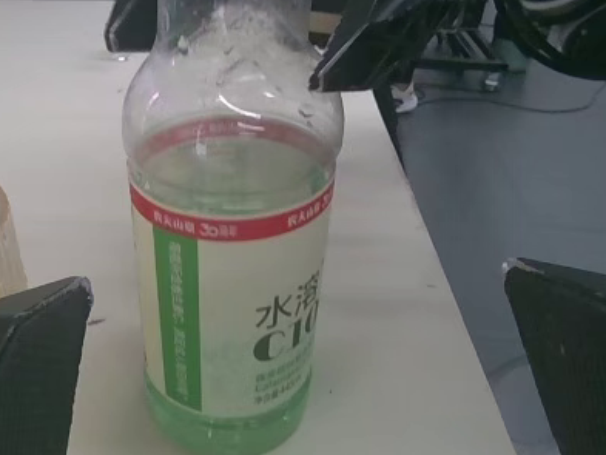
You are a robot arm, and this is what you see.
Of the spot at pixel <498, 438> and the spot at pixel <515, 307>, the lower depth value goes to the spot at pixel <515, 307>.
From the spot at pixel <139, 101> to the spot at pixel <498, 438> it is 6.7 inches.
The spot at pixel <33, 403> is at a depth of 2.8 inches.
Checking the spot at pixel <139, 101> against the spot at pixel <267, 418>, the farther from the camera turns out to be the spot at pixel <267, 418>.
